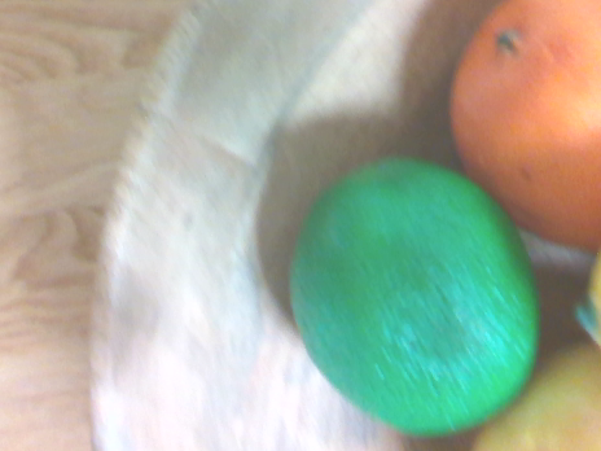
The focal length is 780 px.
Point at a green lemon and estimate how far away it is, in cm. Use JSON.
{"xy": [417, 309], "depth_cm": 18.4}
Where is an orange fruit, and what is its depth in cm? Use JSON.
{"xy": [569, 101], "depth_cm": 19.0}
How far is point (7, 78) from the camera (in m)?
0.308
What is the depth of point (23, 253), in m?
0.300
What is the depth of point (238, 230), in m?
0.214
